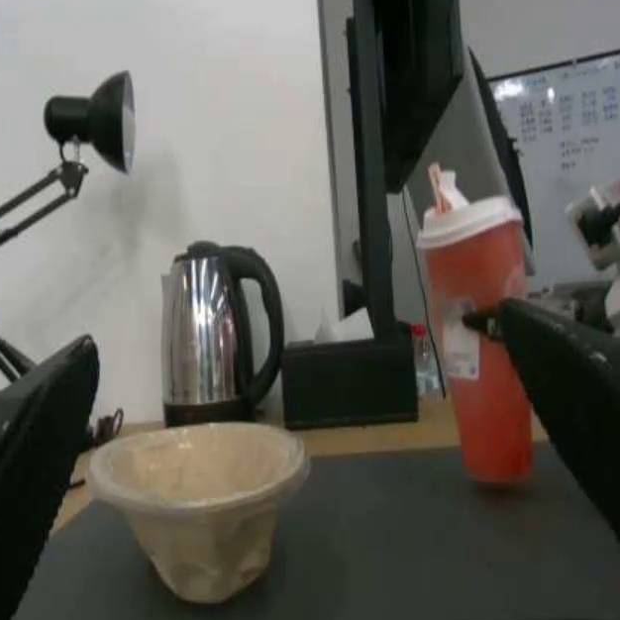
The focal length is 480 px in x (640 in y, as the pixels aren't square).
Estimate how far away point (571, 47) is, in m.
2.573
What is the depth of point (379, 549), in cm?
36.7
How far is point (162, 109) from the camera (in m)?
0.940
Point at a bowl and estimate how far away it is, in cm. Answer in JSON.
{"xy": [204, 535], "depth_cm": 27.1}
